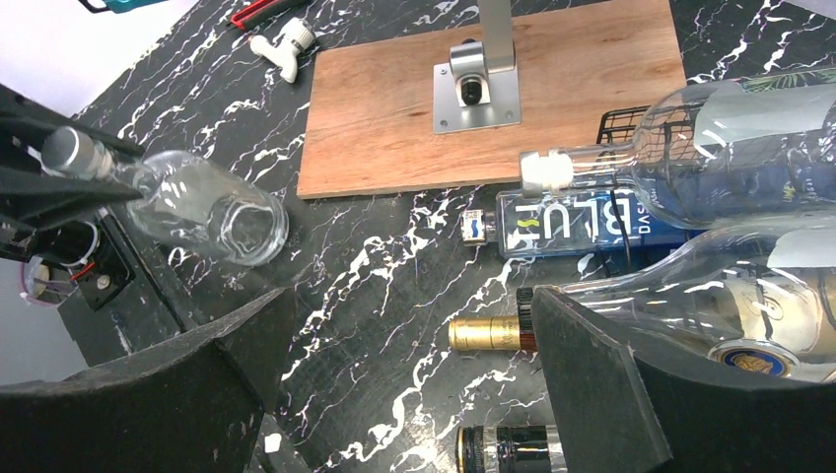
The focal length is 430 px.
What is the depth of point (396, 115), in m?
0.520
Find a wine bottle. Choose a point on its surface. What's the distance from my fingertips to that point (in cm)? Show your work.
Where the fingertips would meet: at (413, 295), depth ≈ 14.9 cm
Wine bottle: at (727, 158), depth ≈ 24.0 cm
Ahead = object depth − fingertip depth = 24.0 − 14.9 = 9.1 cm
Right of the fingertips ≈ 17.7 cm
Down from the fingertips ≈ -6.6 cm
Distance = √(ahead² + right² + down²) = √(9.1² + 17.7² + (-6.6)²) = 21.0 cm
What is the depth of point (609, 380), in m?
0.090
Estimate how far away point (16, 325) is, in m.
0.587
